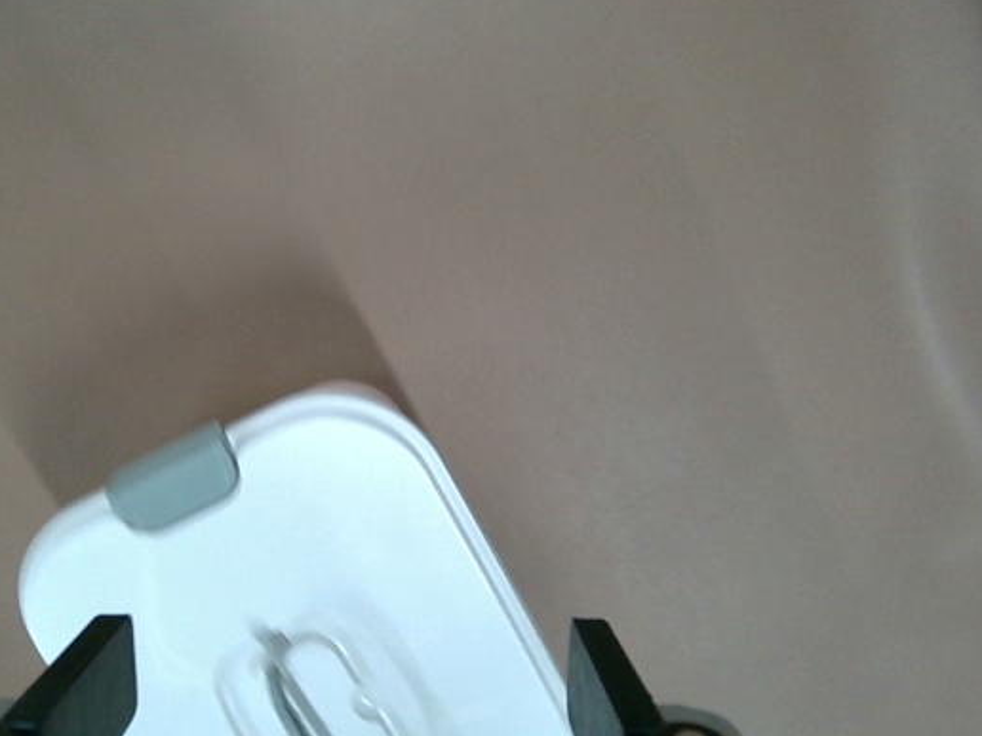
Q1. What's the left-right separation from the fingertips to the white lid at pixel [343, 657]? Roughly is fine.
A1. 2 cm left

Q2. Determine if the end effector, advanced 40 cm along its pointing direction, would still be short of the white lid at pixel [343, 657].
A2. No

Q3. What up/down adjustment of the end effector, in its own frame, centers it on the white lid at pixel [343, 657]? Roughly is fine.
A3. 10 cm down

